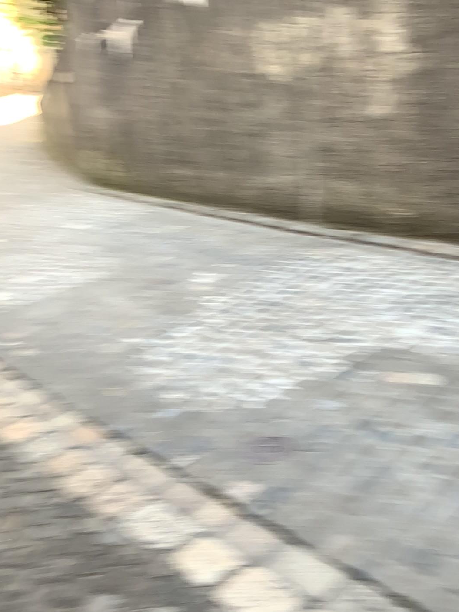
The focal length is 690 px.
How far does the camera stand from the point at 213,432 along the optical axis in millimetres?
2660

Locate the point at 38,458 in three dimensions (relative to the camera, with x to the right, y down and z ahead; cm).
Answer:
(-72, 58, 265)

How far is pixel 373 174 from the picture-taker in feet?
15.6

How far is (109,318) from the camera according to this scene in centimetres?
407

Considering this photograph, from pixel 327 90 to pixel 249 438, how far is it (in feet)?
10.3

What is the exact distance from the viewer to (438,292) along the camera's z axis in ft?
12.0

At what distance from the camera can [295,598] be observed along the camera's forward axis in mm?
1759

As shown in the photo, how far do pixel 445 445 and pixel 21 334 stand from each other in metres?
2.60

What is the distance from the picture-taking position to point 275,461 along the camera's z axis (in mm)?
2397

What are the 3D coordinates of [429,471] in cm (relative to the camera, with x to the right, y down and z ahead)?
(64, 53, 220)

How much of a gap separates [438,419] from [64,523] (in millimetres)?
1334

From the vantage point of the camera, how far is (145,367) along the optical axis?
335 centimetres

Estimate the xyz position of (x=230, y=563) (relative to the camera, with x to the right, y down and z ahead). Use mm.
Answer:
(2, 714, 1926)

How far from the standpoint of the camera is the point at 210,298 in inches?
161

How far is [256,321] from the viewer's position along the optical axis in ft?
12.0

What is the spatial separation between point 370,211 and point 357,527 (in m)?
3.20

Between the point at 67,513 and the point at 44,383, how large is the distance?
46.3 inches

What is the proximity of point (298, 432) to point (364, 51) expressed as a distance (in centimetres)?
302
